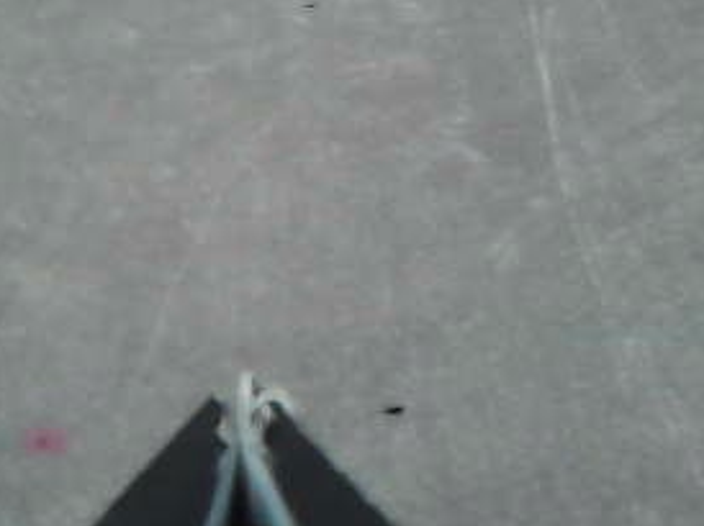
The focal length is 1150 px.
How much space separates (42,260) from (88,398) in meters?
0.07

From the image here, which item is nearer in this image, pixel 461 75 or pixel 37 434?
pixel 37 434

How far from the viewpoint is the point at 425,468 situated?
0.939ft

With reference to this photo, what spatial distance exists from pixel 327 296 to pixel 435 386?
48 millimetres

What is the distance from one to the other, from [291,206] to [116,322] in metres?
0.07

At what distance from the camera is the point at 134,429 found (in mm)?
298

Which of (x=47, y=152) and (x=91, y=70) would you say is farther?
(x=91, y=70)

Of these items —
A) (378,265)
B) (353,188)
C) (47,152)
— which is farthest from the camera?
(47,152)

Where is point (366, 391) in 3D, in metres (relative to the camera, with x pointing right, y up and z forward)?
(0.004, -0.034, 0.307)

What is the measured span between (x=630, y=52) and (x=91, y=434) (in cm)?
26.2

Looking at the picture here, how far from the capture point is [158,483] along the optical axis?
10.5 cm

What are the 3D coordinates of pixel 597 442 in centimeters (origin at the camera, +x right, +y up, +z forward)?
(5.9, -4.3, 29.1)

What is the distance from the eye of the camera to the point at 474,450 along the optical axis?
0.952 feet

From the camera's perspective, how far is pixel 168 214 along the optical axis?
0.38m

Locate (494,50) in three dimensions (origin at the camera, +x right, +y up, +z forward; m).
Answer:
(0.055, 0.083, 0.454)

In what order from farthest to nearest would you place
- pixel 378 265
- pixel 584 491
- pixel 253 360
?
1. pixel 378 265
2. pixel 253 360
3. pixel 584 491

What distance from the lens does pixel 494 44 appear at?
0.46 metres

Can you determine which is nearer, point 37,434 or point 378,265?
point 37,434

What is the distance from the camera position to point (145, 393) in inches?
12.14

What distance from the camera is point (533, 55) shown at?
0.45 metres

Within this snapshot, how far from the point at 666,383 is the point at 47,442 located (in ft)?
0.52

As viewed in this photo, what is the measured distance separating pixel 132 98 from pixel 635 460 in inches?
9.41

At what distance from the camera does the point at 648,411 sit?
299 mm
